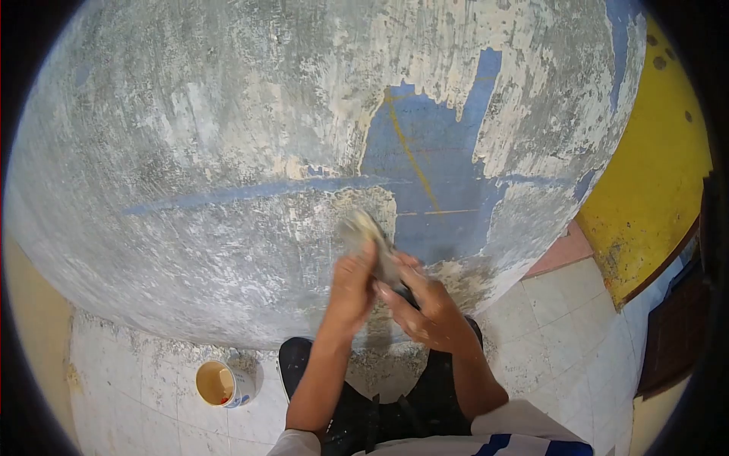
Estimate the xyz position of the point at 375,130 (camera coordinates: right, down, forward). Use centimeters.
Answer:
(1.2, -8.7, 19.3)

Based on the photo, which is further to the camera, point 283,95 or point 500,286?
point 500,286

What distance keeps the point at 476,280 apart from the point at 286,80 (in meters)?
0.51

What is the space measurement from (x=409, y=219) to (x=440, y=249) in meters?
0.10

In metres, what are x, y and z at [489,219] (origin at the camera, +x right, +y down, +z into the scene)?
(0.192, -0.016, 0.313)

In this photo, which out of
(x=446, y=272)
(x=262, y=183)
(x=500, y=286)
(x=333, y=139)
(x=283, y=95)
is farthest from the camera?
(x=500, y=286)

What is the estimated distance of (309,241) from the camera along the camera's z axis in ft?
1.01

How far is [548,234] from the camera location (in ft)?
1.23

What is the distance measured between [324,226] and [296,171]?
0.294 feet

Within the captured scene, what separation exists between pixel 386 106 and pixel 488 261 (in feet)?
1.23

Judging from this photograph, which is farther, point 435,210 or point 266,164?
point 435,210

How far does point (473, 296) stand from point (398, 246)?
0.37 m

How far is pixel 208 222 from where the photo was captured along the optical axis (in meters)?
0.25

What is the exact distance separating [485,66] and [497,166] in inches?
4.94

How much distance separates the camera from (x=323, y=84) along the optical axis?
0.15 meters

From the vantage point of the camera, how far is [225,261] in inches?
12.78

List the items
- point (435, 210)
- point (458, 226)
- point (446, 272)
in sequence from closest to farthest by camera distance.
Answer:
point (435, 210)
point (458, 226)
point (446, 272)

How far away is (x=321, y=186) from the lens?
0.24m

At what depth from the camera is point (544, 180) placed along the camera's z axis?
0.844ft

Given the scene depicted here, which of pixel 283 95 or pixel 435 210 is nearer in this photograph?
pixel 283 95

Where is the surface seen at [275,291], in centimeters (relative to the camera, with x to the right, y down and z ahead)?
(-16.5, 11.7, 41.6)

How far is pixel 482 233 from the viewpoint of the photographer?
1.111 feet

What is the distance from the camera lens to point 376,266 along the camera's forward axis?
0.28 m
